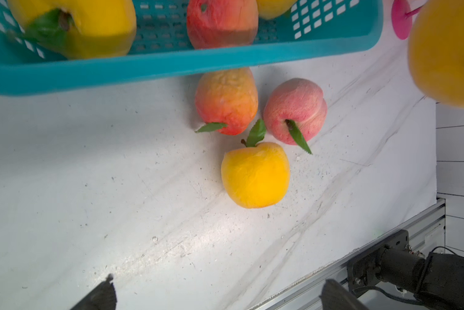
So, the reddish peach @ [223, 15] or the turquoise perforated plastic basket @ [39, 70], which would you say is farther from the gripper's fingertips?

the reddish peach

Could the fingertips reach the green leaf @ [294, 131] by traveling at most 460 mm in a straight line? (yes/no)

yes

